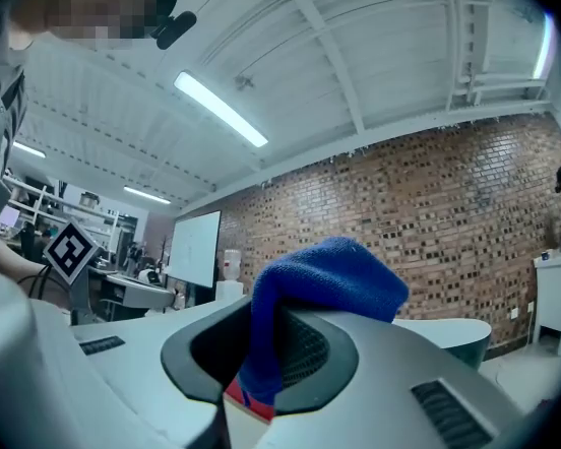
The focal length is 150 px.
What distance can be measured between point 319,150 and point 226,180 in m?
2.391

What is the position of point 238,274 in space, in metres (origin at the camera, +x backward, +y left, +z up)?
(-2.373, 0.669, -0.820)

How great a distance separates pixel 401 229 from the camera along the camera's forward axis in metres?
1.470

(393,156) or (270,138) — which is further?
(270,138)

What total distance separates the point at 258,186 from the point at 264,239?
1.060 m

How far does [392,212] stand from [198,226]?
8.247ft

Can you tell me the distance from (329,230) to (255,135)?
5.026ft

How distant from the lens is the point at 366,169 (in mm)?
1835

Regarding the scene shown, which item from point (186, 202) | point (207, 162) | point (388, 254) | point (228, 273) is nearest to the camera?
point (388, 254)

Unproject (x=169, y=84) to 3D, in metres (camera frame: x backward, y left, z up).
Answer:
(-1.269, 1.421, 1.859)

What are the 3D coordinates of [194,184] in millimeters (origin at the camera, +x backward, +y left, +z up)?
(-3511, 2193, 1029)

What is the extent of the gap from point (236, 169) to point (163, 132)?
168.9cm

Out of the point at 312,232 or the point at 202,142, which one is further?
the point at 202,142

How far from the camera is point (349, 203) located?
1864mm

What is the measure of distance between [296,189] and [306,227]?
63.8 cm

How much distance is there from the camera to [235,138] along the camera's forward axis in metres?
2.404

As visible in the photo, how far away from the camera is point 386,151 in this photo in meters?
1.720

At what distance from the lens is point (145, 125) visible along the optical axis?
5.849ft

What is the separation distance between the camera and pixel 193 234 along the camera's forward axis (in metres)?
2.090

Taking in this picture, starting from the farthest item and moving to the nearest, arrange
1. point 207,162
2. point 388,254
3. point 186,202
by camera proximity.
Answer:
point 186,202 > point 207,162 > point 388,254

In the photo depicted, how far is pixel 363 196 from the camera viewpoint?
1785mm

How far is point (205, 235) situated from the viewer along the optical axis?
194.0 centimetres

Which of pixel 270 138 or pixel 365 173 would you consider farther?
pixel 270 138
